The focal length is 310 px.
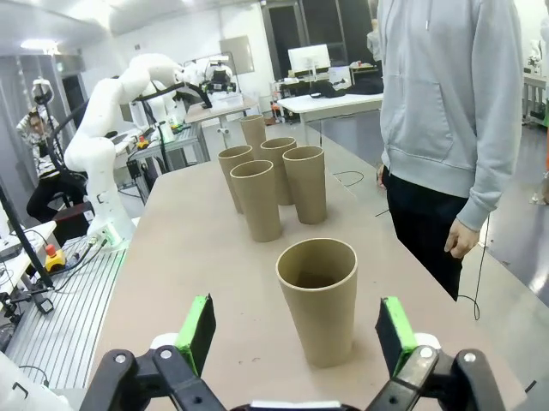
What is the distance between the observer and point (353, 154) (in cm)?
354.0

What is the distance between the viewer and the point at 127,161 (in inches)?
93.13

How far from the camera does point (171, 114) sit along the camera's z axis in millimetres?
2691

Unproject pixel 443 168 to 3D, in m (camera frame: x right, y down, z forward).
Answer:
(0.411, -0.116, 0.668)

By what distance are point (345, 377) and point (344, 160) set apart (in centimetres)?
326.6

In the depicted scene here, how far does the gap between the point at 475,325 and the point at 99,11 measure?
5.448m

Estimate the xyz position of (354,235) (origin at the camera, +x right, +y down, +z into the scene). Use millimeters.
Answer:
(166, 42, 625)

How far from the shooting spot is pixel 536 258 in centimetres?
147.0

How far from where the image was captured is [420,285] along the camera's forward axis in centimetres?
46.5

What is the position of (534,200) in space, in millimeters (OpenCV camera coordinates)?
(2213, -129, 1957)

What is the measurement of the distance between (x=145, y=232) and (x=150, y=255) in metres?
0.135

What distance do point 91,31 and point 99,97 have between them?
4.877m

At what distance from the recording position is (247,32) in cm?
506.8

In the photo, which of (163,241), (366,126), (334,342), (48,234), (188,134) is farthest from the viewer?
(366,126)

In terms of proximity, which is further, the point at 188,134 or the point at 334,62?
the point at 334,62

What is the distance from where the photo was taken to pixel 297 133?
463.9 cm

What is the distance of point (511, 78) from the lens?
1.434ft

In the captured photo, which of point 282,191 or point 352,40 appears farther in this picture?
point 352,40

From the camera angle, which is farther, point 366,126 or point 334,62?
point 334,62

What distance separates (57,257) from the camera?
95.5cm

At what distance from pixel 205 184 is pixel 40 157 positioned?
9.891ft

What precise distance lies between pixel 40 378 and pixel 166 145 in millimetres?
2127

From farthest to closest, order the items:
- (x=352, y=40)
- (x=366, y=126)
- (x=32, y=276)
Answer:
1. (x=352, y=40)
2. (x=366, y=126)
3. (x=32, y=276)
